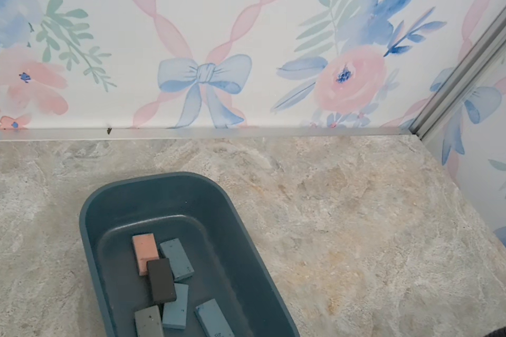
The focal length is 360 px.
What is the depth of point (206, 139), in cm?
55.2
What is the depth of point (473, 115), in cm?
67.8
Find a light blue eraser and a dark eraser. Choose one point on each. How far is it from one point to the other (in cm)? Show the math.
Light blue eraser: pixel (175, 310), depth ~ 36.7 cm
Dark eraser: pixel (161, 279), depth ~ 37.2 cm
Difference across the image ~ 3.2 cm
Depth difference = 37.2 - 36.7 = 0.5 cm
Straight-line distance = sqrt(difference across the image**2 + depth difference**2) = sqrt(3.2**2 + 0.5**2) = 3.2 cm
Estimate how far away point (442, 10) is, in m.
0.565
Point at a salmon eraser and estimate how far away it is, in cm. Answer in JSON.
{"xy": [143, 242], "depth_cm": 40.3}
